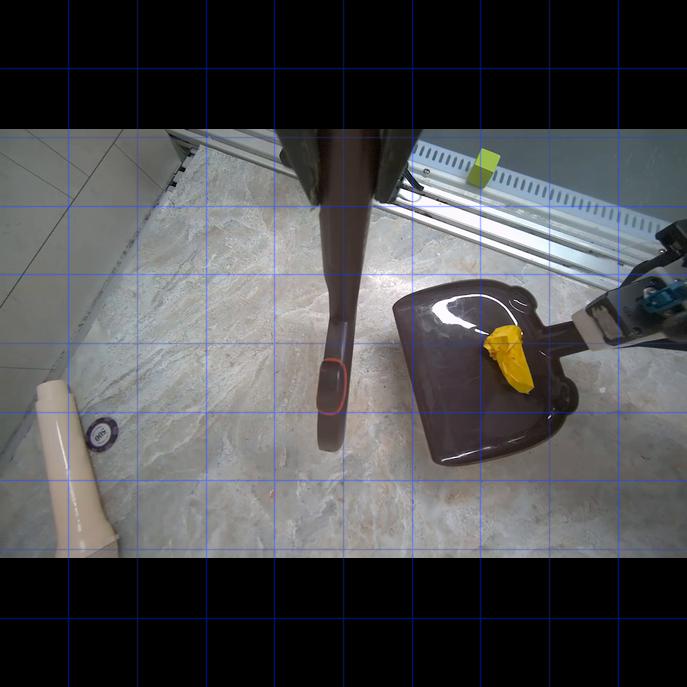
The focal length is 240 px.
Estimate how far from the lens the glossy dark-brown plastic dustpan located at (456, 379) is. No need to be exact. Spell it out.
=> twenty-four centimetres
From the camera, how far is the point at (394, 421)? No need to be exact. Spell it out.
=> thirty-one centimetres
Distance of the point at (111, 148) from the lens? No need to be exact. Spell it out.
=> thirty-six centimetres
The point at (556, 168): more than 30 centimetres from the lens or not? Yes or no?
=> yes
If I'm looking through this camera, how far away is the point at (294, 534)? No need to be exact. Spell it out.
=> twenty-nine centimetres
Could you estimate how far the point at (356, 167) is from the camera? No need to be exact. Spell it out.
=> seven centimetres
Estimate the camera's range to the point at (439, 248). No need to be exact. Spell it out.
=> thirty-six centimetres
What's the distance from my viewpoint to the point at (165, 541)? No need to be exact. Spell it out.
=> twenty-nine centimetres
